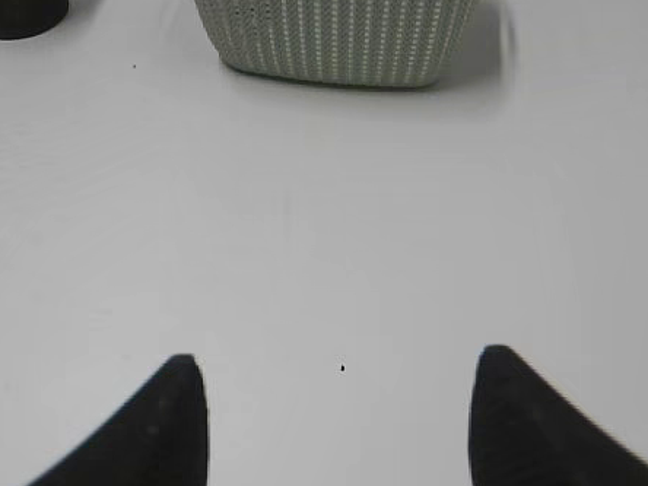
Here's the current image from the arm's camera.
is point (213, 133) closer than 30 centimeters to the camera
nope

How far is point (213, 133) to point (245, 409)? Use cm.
21 centimeters

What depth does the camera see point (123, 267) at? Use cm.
41 centimeters

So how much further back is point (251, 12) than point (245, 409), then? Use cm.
12 centimeters

